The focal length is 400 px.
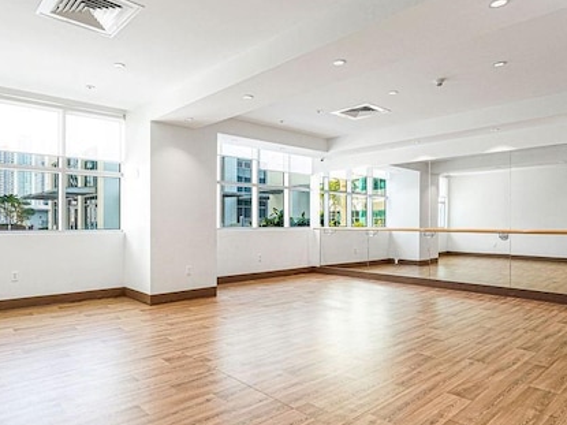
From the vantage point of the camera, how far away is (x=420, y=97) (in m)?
6.45

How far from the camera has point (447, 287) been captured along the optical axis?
817 cm

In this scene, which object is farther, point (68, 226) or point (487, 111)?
point (487, 111)

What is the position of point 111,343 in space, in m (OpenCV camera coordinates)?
(-1.79, 1.36, 3.97)

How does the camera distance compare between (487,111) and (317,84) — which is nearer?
(317,84)

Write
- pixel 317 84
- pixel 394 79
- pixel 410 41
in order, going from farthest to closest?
pixel 394 79 → pixel 317 84 → pixel 410 41

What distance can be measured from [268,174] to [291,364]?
6.05m

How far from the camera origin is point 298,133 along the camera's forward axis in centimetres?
883

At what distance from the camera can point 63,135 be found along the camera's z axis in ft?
19.3

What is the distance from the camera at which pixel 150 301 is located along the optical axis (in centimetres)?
584

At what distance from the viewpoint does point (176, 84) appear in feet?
17.4

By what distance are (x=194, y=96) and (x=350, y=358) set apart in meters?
3.54

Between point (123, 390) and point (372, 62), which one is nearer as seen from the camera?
point (123, 390)

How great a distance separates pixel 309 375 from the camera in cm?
342

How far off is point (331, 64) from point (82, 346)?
3739mm

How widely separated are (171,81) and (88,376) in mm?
3722

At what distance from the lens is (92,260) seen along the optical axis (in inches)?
238

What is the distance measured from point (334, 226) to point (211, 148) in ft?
14.1

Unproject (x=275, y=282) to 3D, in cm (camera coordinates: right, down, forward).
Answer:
(-21, 144, 837)

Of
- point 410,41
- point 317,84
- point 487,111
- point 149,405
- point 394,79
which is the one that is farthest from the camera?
point 487,111

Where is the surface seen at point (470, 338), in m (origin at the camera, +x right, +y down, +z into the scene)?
(2.00, 1.37, 4.74)

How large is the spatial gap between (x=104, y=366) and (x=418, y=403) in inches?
99.1

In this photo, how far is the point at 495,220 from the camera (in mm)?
7833
